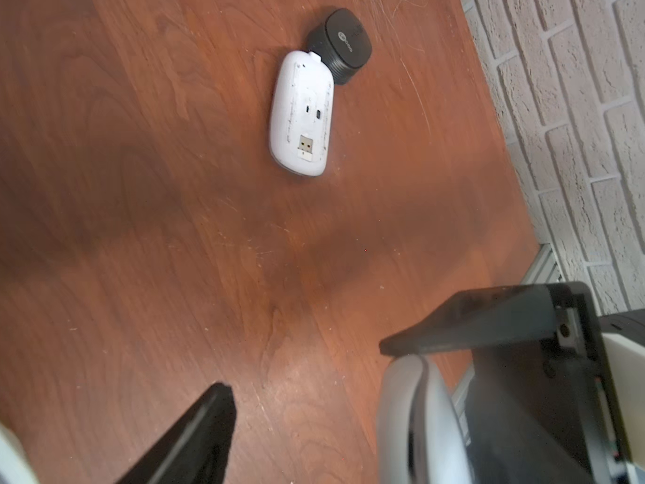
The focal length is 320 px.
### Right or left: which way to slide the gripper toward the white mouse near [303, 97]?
left

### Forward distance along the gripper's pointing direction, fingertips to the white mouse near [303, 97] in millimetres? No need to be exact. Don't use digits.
two hundred thirty-two millimetres

